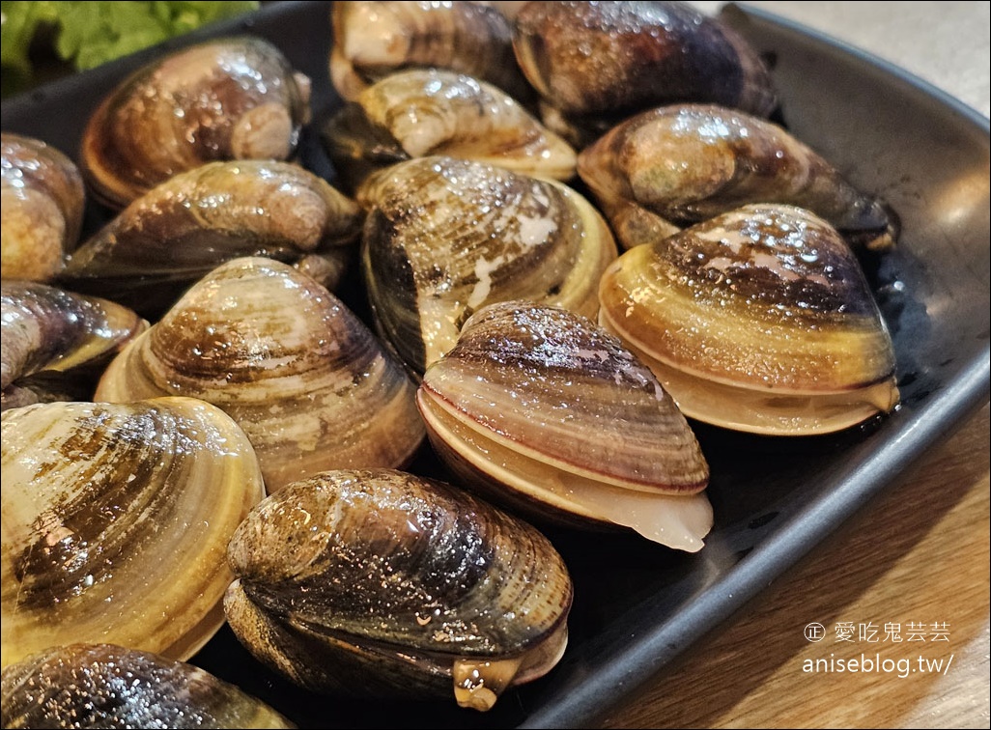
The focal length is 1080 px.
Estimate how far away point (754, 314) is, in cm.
17.9
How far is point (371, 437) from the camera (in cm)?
17.8
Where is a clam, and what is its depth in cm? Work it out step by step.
Pixel: (396, 588)
Edges: (230, 562), (566, 615)
Apparent size = sqrt((566 - 230)**2 + (615 - 562)**2) = 340 px
True size ~ 4.6 cm
Distance from the camera = focal length * true size / apparent size = 1080 * 4.6 / 340 = 14.6 cm
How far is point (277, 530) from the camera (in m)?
0.147
